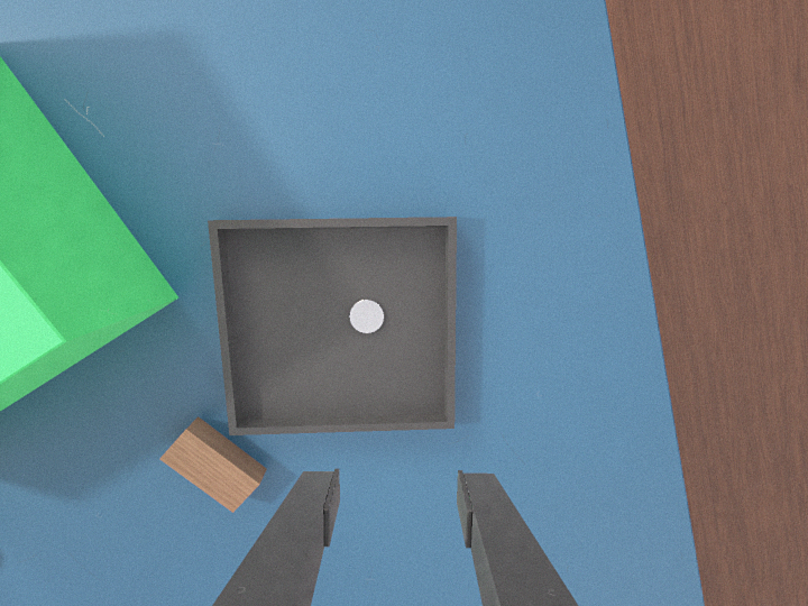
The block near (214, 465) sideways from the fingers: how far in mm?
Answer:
Left 117 millimetres
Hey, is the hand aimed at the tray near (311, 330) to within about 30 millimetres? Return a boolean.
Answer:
False
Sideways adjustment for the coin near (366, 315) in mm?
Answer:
Left 21 millimetres
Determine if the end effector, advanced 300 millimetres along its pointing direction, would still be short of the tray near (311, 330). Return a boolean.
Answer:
False
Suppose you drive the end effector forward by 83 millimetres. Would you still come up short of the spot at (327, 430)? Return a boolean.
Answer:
True
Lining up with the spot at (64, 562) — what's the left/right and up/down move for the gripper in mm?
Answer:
Left 234 millimetres / down 172 millimetres
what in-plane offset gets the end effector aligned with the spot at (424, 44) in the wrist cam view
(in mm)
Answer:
Right 14 millimetres / up 160 millimetres
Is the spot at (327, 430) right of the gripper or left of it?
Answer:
Left
